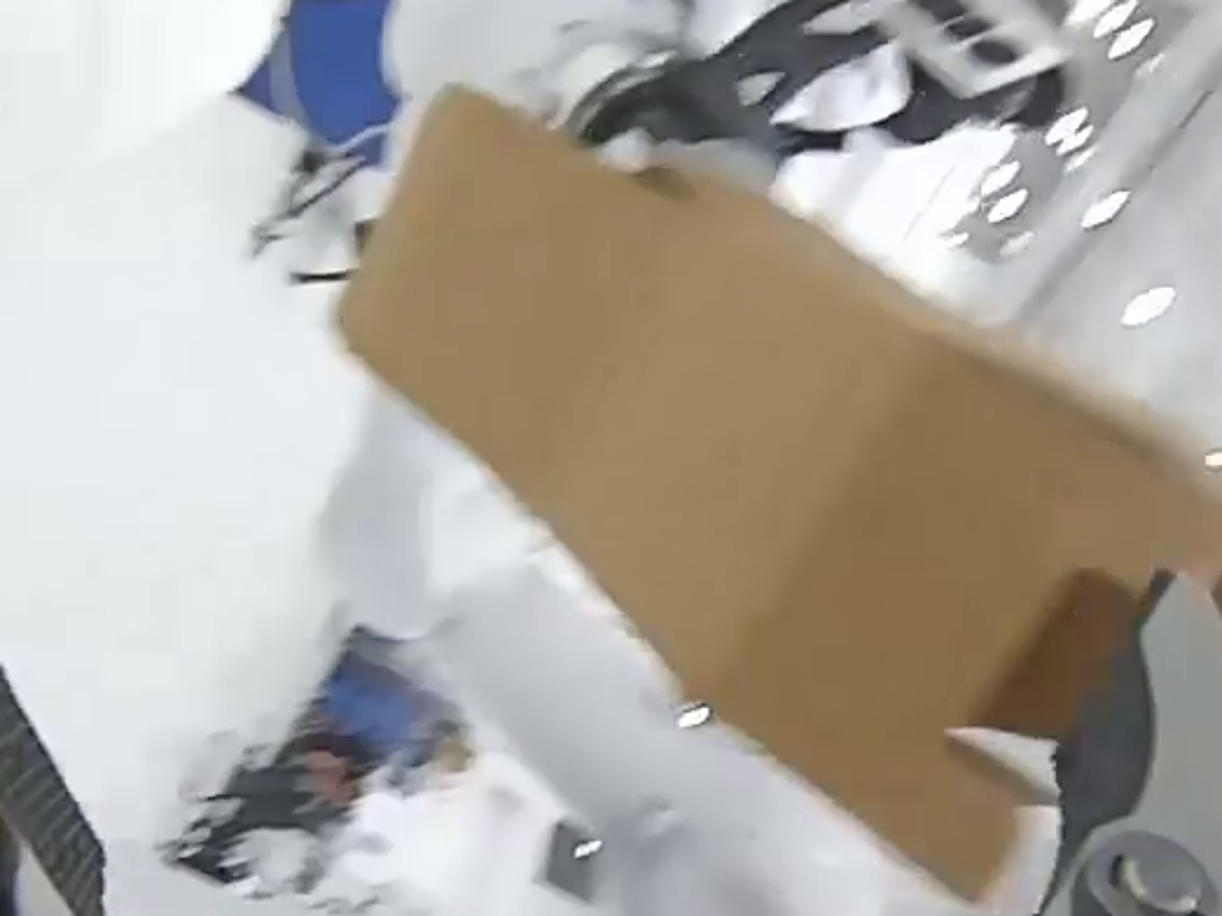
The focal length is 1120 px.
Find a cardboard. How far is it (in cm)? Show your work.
Location: (875, 531)
Endpoints: (718, 713), (947, 314)
Apparent size = sqrt((947 - 718)^2 + (713 - 314)^2) = 460 px
True size ≈ 8.3 cm
Distance = focal length * true size / apparent size = 1120 * 8.3 / 460 = 20.2 cm
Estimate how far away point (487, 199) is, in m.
0.284
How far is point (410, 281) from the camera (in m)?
0.299
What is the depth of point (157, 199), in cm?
232.7
